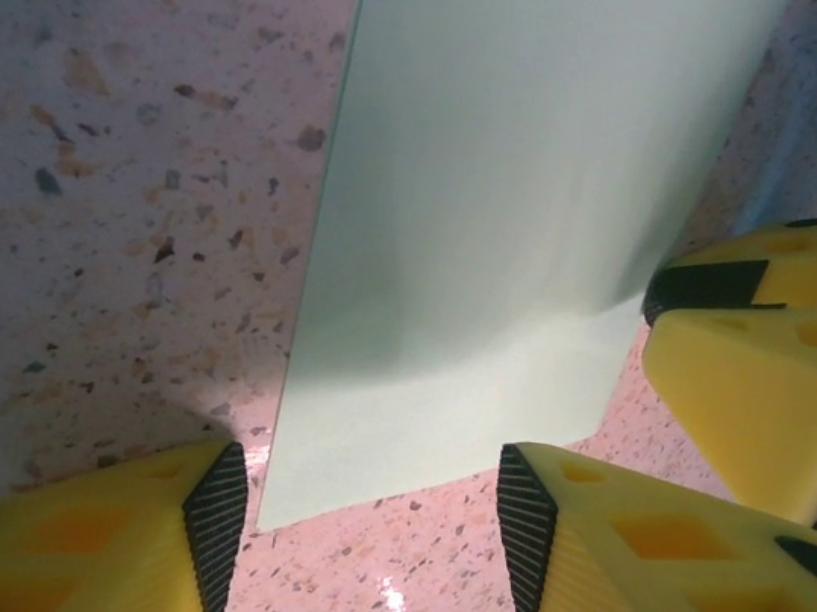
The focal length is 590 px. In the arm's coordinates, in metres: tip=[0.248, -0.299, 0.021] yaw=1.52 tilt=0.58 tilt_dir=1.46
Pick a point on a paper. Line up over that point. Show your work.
Paper: pixel (560, 43)
Where the gripper would land: (335, 423)
Offset right in the picture ≈ 0.041 m
Offset up in the picture ≈ 0.058 m
Picture right, in the arm's axes = (cos(yaw), sin(yaw)) = (cos(1.52), sin(1.52)) = (0.051, 0.999)
Picture up, in the arm's axes = (-sin(yaw), cos(yaw)) = (-0.999, 0.051)
Move = offset right × picture right + offset up × picture up = 0.041 × (0.051, 0.999) + 0.058 × (-0.999, 0.051) = (-0.056, 0.044) m
Goal = tip + move = (0.248, -0.299) + (-0.056, 0.044) = (0.192, -0.255) m
Length of the move = √((-0.056)² + 0.044²) = 0.071 m
Already lined up (within 0.02 m)? 0.071 ≥ 0.02, so no
